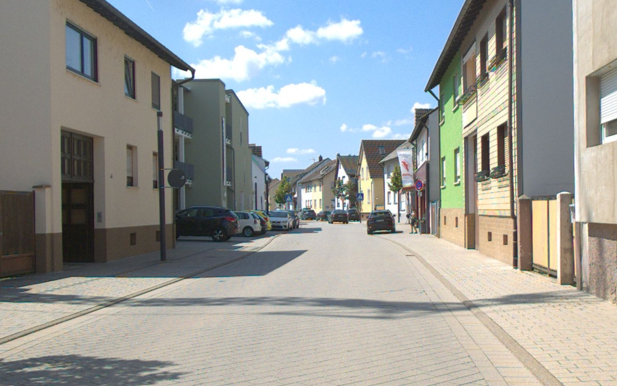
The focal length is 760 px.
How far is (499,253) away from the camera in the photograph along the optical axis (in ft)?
69.3

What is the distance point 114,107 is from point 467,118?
38.9 ft

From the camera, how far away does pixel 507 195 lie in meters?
19.5

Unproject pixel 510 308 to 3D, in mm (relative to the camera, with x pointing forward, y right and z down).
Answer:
(10971, 2963, 1618)

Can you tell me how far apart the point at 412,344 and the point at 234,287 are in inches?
289

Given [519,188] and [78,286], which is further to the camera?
[519,188]

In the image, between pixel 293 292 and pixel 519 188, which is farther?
pixel 519 188

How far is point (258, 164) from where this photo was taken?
80578mm

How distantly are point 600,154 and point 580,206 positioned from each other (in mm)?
1311

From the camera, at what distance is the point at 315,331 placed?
9263 millimetres

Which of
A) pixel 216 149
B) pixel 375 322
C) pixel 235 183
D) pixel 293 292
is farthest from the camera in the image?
pixel 235 183

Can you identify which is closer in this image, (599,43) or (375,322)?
(375,322)

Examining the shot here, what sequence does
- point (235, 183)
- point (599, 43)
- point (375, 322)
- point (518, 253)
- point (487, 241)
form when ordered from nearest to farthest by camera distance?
point (375, 322), point (599, 43), point (518, 253), point (487, 241), point (235, 183)

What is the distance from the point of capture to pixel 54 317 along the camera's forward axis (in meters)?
11.4

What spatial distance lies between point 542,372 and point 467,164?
21.5 m

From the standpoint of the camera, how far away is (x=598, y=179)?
11.3 m

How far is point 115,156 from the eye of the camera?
24565 millimetres

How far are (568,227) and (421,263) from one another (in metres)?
7.85

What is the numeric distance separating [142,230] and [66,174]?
576 cm

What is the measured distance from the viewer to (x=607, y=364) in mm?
6910

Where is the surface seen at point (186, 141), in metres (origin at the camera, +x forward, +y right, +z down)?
(54.45, -8.55, -3.44)

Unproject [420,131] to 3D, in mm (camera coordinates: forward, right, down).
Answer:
(51667, 7616, -3995)

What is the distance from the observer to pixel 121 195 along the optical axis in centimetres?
2501
